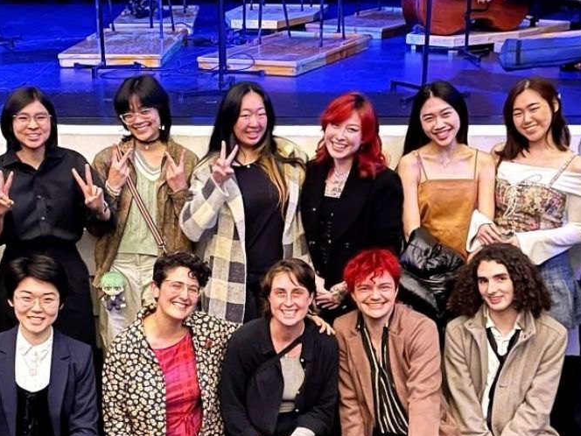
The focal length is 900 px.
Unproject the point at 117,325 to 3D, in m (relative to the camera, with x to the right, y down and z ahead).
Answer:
(-0.61, 0.38, 3.16)

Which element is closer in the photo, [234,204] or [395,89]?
[234,204]

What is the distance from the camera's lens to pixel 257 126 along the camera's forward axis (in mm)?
2968

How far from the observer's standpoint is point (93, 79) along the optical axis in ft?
16.2

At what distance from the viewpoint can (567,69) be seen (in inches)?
196

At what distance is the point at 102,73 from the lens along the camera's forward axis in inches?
200

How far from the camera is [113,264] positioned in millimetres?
3155

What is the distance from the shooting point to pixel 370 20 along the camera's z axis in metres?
6.88

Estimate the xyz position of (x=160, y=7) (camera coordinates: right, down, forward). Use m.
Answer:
(-0.86, -1.39, 5.89)

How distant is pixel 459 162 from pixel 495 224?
24cm

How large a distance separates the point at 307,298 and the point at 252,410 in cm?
40

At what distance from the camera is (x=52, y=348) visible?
269 cm

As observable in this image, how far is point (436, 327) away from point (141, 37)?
3869 mm

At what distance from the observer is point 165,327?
2.67m

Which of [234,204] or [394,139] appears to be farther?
[394,139]

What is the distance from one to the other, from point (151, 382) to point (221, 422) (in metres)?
0.31

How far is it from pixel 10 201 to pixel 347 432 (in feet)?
4.29

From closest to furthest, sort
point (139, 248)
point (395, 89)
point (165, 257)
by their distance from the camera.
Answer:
1. point (165, 257)
2. point (139, 248)
3. point (395, 89)

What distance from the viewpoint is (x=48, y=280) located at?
260 cm

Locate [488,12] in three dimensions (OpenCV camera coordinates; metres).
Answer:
(1.26, -1.32, 5.91)

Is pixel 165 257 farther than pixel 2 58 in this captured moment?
No

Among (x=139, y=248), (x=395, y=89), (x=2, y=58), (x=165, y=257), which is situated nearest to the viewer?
(x=165, y=257)

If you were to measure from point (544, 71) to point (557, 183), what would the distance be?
2232 millimetres
